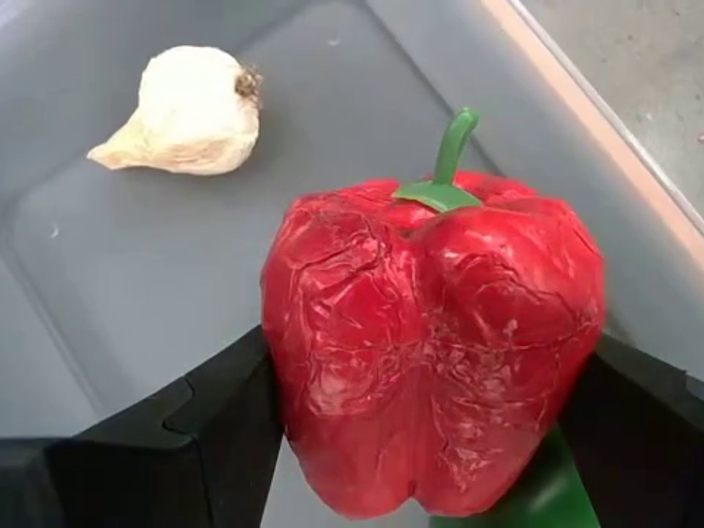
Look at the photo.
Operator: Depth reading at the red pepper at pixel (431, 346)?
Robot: 8 cm
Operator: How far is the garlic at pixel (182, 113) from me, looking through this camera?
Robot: 15 cm
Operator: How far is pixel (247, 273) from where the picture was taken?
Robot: 18 cm
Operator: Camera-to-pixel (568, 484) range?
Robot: 10 cm
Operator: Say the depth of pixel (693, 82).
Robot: 103 cm
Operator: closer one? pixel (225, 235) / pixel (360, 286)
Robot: Pixel (360, 286)
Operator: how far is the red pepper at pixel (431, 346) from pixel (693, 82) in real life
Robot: 130 cm
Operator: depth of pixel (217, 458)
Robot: 7 cm
